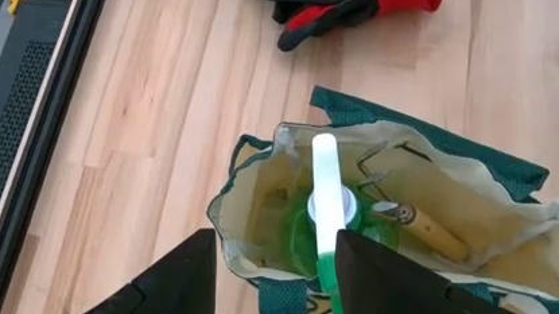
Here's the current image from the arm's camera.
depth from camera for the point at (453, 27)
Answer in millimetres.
Maybe 439 mm.
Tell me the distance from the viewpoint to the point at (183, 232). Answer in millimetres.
Somewhere near 391 mm.
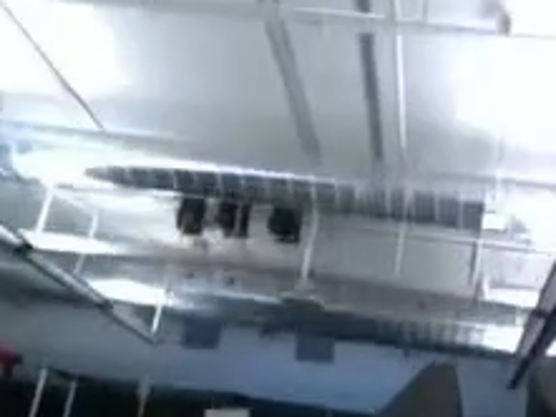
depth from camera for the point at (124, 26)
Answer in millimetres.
Maybe 2748 mm.
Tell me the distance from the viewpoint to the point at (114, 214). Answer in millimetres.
Somewhere near 4062 mm.
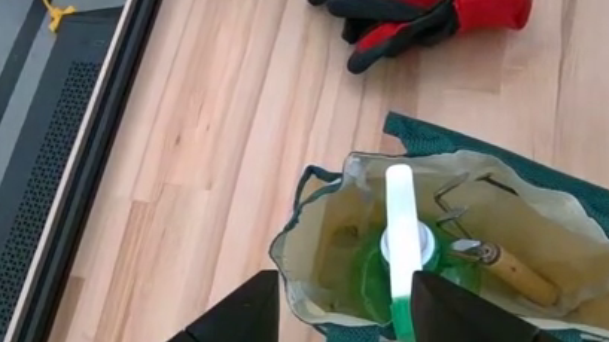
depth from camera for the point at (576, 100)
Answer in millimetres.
Maybe 404 mm.
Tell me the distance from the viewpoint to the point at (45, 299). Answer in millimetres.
Somewhere near 394 mm.
